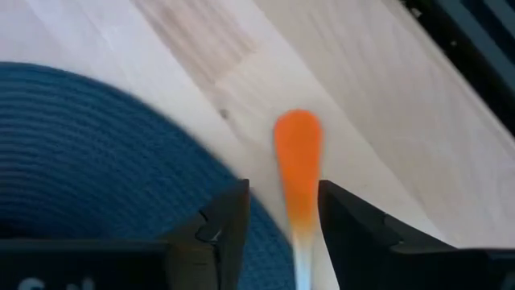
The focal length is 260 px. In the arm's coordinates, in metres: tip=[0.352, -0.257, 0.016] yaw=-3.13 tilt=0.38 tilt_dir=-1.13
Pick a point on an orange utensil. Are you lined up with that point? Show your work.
Orange utensil: at (298, 131)
Going straight down, the gripper lands at: (288, 184)
Offset right in the image ≈ 0.005 m
Offset up in the image ≈ 0.027 m
Image right, in the arm's axes = (cos(yaw), sin(yaw)) = (cos(-3.13), sin(-3.13)) = (-1.000, -0.012)
Image up, in the arm's axes = (-sin(yaw), cos(yaw)) = (0.012, -1.000)
Move = offset right × image right + offset up × image up = 0.005 × (-1.000, -0.012) + 0.027 × (0.012, -1.000) = (-0.005, -0.027) m
Target = tip + move = (0.352, -0.257) + (-0.005, -0.027) = (0.347, -0.284) m
Length of the move = √((-0.005)² + (-0.027)²) = 0.027 m
Lined up (within 0.02 m)? 0.027 ≥ 0.02, so no
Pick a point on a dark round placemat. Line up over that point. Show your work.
Dark round placemat: at (109, 176)
Going straight down, the gripper lands at: (288, 184)
Offset right in the image ≈ -0.101 m
Offset up in the image ≈ 0.003 m
Image right, in the arm's axes = (cos(yaw), sin(yaw)) = (cos(-3.13), sin(-3.13)) = (-1.000, -0.012)
Image up, in the arm's axes = (-sin(yaw), cos(yaw)) = (0.012, -1.000)
Move = offset right × image right + offset up × image up = -0.101 × (-1.000, -0.012) + 0.003 × (0.012, -1.000) = (0.101, -0.002) m
Target = tip + move = (0.352, -0.257) + (0.101, -0.002) = (0.453, -0.259) m
Length of the move = √(0.101² + (-0.002)²) = 0.101 m
Lined up before the move (within 0.02 m)? 0.101 ≥ 0.02, so no
